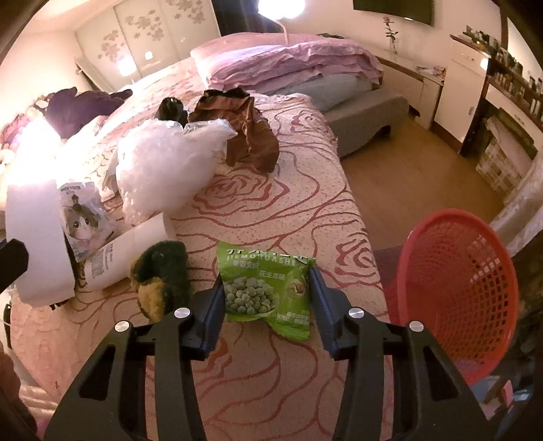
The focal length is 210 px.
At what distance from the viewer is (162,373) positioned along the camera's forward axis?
4.4 cm

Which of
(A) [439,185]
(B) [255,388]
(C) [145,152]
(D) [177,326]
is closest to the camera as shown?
(D) [177,326]

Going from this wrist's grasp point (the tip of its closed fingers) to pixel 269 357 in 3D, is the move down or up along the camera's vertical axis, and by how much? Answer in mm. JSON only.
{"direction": "down", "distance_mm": 42}

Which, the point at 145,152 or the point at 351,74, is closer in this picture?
the point at 145,152

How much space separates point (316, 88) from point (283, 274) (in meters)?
0.875

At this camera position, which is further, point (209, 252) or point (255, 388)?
point (209, 252)

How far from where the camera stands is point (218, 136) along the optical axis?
0.449 feet

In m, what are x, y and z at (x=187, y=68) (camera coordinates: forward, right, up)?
(1.166, -0.621, 1.171)

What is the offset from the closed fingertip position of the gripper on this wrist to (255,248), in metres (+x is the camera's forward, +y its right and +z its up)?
(0.016, -0.011, 0.019)

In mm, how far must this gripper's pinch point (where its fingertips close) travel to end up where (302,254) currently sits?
27

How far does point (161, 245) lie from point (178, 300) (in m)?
0.039

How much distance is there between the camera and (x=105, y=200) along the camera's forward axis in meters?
0.204

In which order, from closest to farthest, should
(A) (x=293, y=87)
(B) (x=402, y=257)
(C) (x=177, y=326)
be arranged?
1. (C) (x=177, y=326)
2. (B) (x=402, y=257)
3. (A) (x=293, y=87)

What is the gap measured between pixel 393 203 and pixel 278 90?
27.24 inches

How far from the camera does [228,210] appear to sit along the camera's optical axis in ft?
0.547

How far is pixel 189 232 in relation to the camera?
0.160 metres

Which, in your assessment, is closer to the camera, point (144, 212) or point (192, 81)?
point (144, 212)

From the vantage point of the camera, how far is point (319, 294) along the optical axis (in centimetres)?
9.3

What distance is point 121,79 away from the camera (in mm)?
2162

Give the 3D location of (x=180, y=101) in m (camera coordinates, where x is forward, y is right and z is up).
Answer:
(0.206, -0.109, 0.148)

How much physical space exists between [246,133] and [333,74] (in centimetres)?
86.7

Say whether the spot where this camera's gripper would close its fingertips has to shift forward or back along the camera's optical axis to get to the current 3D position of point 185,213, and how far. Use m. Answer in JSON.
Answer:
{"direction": "forward", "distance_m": 0.043}

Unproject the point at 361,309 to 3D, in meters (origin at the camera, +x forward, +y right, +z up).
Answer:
(0.076, 0.039, -0.036)

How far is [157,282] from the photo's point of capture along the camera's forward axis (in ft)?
0.364

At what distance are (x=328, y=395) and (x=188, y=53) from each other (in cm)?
396.8

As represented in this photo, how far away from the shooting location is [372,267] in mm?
126

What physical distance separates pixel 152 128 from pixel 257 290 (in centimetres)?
13.6
